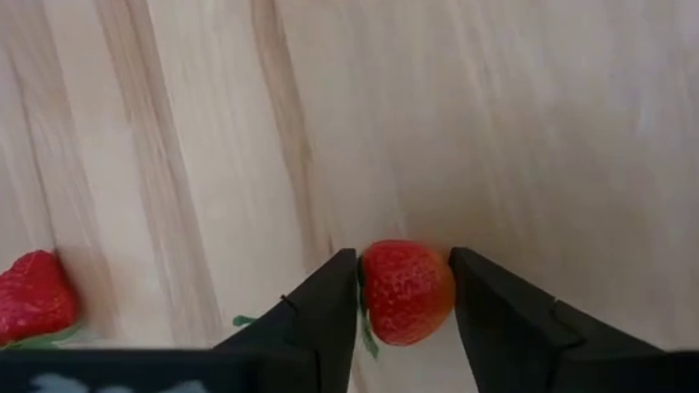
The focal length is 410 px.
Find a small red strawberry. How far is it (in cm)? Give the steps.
Location: (404, 292)
Opposite edges: (408, 241), (408, 344)
Span in the image = 344 - 241 = 103 px
Real span ≈ 2.5 cm
Depth = focal length × real span / span in the image = 410 × 2.5 / 103 = 10.0 cm
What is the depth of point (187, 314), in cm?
13.8
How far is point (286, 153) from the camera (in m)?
0.121
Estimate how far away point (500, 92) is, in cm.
10.2
